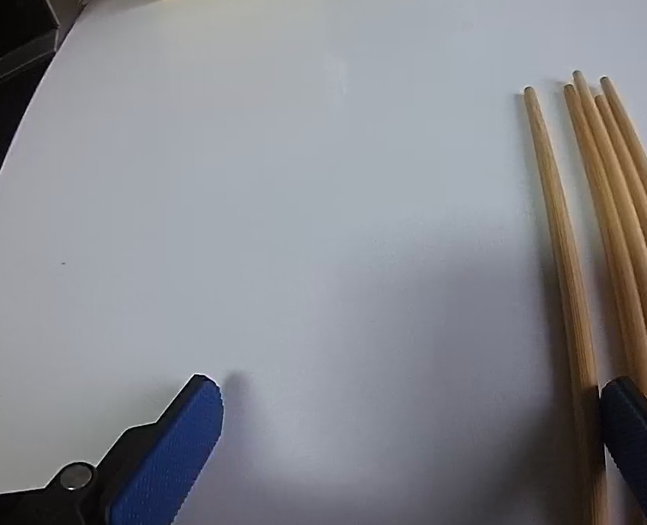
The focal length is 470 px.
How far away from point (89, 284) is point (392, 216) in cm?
11.0

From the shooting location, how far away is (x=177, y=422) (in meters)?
0.094

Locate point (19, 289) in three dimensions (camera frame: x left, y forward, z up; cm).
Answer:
(12.5, 16.0, -1.2)

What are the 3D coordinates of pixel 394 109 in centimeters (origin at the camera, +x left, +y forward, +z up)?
(-2.6, 17.0, 5.9)

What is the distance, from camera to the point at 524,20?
7.55 inches

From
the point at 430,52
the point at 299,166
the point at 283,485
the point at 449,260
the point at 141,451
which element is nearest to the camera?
the point at 141,451

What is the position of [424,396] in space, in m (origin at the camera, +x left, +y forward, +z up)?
(-0.025, 0.115, -0.035)

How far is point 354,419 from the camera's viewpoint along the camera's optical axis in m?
0.115

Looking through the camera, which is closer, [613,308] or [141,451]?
[141,451]

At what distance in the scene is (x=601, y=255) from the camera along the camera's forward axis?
0.407 ft

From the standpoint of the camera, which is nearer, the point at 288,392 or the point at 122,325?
the point at 288,392

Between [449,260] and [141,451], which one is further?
[449,260]

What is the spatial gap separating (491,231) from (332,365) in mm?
63

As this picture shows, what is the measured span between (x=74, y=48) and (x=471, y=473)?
324 millimetres

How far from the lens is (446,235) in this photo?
0.452 feet

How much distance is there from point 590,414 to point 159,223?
0.150 meters

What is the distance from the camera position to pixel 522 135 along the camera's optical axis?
0.153 metres

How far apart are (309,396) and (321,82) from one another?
0.419 ft

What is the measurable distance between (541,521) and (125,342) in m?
0.130

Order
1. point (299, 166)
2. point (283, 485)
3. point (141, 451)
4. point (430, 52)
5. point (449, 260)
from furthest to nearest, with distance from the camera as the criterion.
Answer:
1. point (430, 52)
2. point (299, 166)
3. point (449, 260)
4. point (283, 485)
5. point (141, 451)

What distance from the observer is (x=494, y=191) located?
0.143 m

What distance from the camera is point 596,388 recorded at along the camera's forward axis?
0.104 m

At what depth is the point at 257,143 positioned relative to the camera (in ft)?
0.566
